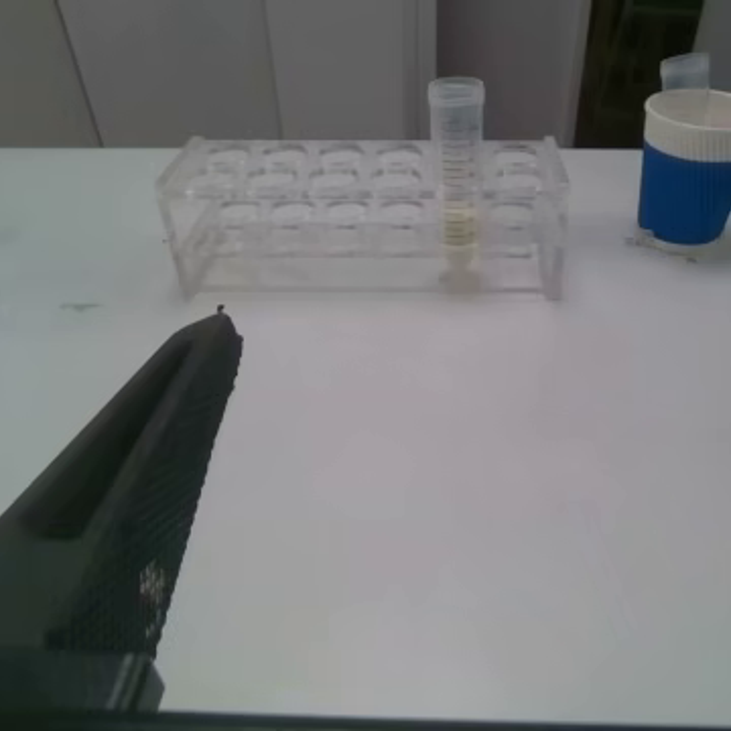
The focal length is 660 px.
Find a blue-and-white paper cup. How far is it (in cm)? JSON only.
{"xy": [693, 149], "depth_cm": 40.5}
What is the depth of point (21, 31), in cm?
124.4
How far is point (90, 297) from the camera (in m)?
0.419
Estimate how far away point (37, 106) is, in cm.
132.3
